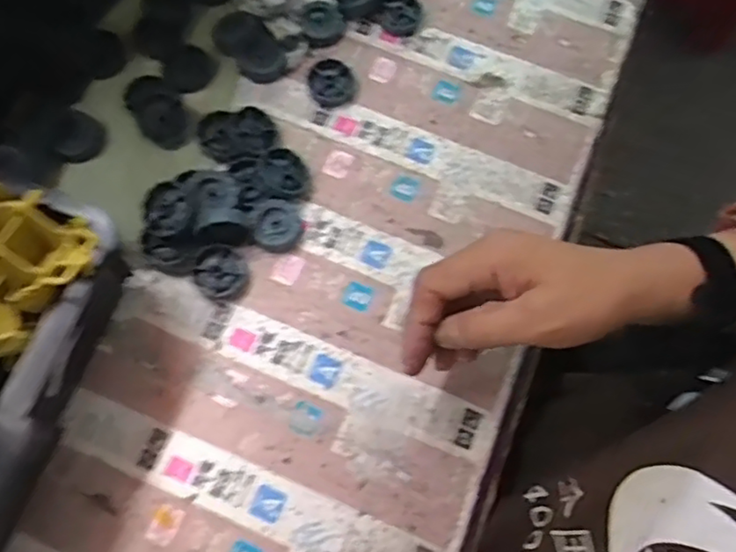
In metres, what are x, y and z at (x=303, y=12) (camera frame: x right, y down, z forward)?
(-0.054, -0.219, 0.538)

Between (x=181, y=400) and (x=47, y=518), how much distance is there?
109 mm

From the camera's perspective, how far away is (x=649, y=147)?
1311mm

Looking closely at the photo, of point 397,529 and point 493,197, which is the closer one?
point 397,529

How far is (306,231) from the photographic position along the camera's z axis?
0.485 m

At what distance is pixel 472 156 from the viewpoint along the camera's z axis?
1.681ft

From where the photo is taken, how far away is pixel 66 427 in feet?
1.392

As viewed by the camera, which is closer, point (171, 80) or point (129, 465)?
point (129, 465)

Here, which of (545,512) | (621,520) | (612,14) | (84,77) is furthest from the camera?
(612,14)

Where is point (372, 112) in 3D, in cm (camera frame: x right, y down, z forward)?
(0.3, -13.1, 51.9)

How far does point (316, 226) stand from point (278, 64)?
0.141m

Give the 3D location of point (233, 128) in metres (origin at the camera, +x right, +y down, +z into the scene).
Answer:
(-0.102, -0.111, 0.485)

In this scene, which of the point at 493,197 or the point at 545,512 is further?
the point at 493,197

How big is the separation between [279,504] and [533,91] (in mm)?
370

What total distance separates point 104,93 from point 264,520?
34.4 cm

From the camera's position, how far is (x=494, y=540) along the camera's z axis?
0.438m

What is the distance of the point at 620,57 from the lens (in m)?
0.546

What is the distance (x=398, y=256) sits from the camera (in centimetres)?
48.6

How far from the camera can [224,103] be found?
51.4cm

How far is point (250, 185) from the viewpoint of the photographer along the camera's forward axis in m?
0.483

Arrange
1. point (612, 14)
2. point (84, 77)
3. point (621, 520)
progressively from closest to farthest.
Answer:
point (621, 520) → point (84, 77) → point (612, 14)

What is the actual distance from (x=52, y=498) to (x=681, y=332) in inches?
16.30

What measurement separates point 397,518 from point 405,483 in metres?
0.023
